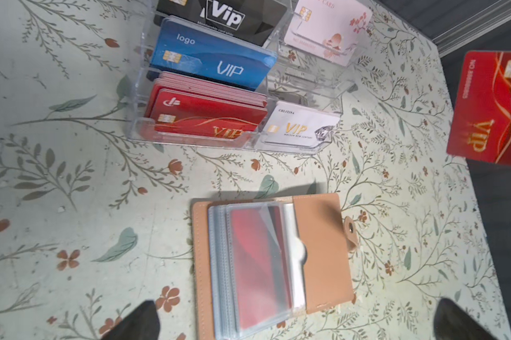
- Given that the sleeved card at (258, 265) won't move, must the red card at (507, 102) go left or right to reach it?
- Left
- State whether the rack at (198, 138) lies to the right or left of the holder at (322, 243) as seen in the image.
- Left
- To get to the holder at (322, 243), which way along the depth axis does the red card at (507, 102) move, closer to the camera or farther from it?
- Farther
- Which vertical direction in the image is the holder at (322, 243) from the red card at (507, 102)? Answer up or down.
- Down
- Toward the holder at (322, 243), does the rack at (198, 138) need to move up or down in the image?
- Down
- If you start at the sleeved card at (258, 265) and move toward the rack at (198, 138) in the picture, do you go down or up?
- Up
